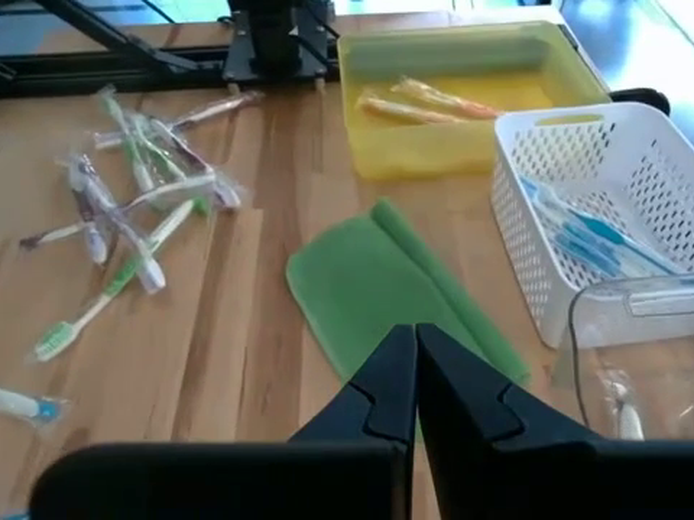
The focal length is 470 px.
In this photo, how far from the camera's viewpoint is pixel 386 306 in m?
0.366

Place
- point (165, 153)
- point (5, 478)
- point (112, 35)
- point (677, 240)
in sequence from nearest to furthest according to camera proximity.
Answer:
point (5, 478) → point (677, 240) → point (165, 153) → point (112, 35)

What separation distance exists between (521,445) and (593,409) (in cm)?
30.7

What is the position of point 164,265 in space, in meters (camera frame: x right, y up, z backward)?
(-0.159, -0.004, -0.419)

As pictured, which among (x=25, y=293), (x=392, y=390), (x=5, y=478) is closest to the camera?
(x=392, y=390)

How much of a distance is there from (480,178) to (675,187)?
167 millimetres

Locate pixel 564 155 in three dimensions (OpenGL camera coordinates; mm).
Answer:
(199, 96, -416)

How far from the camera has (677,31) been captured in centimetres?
228.0

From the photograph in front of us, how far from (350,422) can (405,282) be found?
31.5 cm

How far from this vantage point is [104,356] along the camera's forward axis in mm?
367

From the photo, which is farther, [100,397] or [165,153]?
[165,153]

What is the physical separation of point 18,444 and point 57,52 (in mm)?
542

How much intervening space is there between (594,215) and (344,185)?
0.237 metres

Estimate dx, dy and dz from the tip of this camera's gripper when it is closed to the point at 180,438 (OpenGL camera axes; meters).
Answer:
(-0.130, -0.102, -0.214)

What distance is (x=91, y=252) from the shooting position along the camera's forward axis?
1.281 feet

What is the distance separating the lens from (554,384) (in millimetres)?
324

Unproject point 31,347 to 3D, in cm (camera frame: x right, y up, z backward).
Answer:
(-24.4, -6.8, -37.5)

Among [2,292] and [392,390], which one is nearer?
[392,390]

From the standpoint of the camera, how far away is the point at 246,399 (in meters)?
0.337

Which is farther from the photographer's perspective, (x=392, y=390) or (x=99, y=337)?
(x=99, y=337)

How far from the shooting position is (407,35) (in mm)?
545

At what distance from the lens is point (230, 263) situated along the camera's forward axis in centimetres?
41.5

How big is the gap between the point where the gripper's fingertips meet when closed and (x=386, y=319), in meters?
0.253

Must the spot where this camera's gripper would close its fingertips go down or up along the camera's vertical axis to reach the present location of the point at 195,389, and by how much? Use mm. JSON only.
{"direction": "down", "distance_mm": 75}

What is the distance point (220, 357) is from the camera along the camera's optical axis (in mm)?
359

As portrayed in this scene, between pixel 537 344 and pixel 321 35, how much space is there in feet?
1.512

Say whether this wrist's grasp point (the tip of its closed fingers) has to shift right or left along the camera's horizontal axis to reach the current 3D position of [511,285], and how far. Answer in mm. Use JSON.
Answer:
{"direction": "right", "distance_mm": 118}
